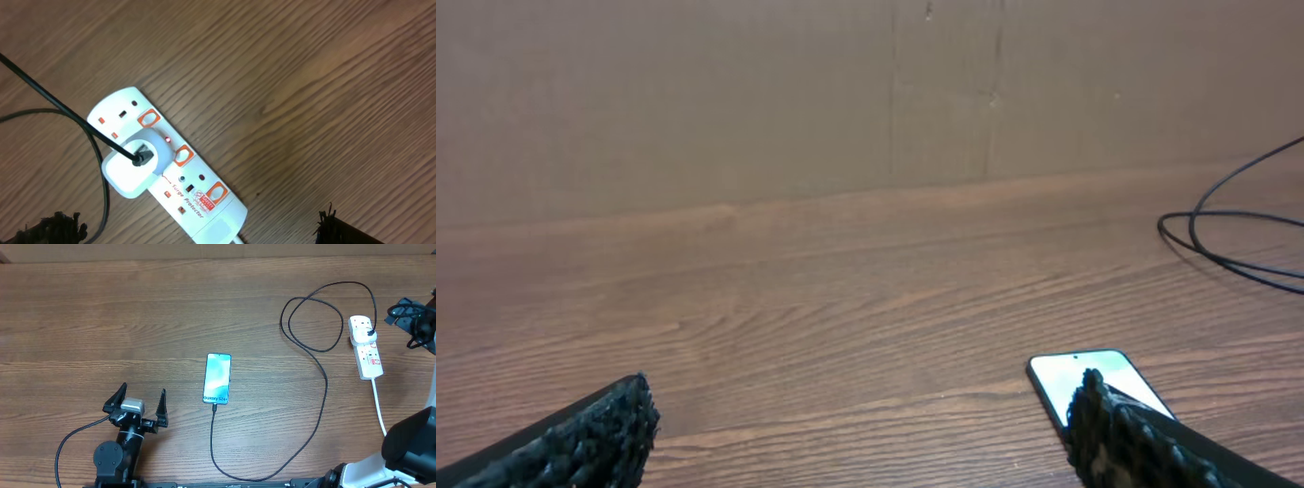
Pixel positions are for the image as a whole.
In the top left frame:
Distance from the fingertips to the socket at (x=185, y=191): 174 millimeters.
